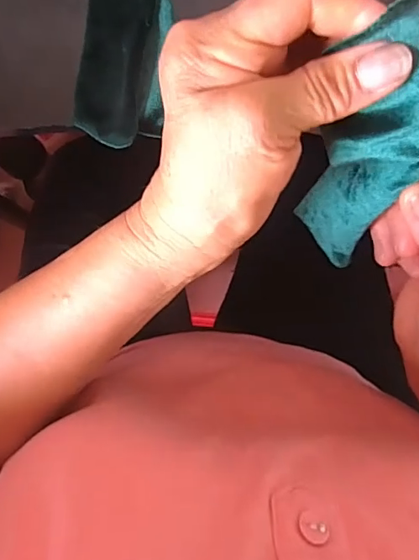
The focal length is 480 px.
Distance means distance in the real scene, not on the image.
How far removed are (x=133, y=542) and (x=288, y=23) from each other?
0.650ft

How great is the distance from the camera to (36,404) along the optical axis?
255 millimetres

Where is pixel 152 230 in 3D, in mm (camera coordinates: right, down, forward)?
(-25, -21, 203)

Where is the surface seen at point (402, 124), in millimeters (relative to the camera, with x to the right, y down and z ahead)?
(77, -63, 193)

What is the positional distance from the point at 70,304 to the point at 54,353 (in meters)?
0.028

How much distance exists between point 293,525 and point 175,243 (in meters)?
0.126

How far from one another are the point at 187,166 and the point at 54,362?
0.404 ft

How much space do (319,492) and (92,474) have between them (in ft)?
0.332

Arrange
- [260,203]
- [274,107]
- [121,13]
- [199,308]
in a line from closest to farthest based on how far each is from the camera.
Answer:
[274,107] → [260,203] → [121,13] → [199,308]

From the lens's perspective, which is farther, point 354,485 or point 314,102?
point 354,485

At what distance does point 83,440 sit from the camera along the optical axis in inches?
9.53

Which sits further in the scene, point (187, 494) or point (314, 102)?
point (187, 494)

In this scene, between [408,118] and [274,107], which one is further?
[408,118]

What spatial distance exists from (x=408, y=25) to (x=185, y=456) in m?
0.202

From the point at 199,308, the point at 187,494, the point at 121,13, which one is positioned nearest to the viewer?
the point at 187,494

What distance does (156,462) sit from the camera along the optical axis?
23.3cm

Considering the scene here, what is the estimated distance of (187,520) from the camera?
20.6 centimetres

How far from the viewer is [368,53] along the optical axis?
17.1 cm

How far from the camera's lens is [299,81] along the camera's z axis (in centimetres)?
16.9

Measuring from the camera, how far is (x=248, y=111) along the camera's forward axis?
16.1 centimetres

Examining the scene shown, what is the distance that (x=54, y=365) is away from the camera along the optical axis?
0.239 m

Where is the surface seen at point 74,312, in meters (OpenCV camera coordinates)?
(-0.064, 0.015, 0.225)

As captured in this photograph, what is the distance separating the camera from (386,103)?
0.190m
